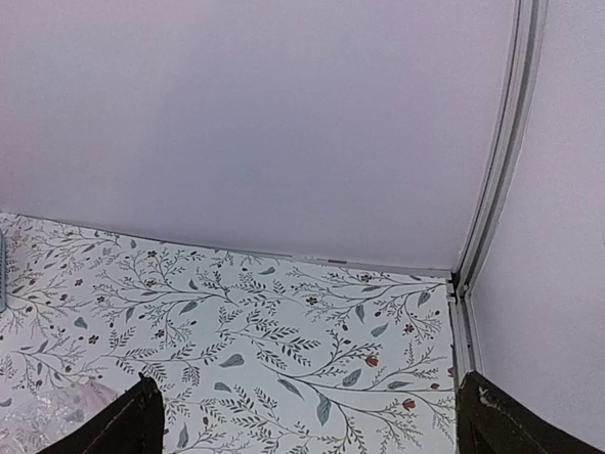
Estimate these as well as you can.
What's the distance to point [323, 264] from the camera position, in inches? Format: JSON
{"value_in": 22.1}
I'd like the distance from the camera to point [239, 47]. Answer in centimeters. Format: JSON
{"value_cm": 40.1}
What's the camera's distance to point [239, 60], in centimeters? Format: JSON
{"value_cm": 41.1}
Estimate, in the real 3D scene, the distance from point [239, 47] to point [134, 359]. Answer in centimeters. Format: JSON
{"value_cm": 43.2}
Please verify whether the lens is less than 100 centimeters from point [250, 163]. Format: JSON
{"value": true}
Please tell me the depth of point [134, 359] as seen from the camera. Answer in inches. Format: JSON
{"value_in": 16.1}
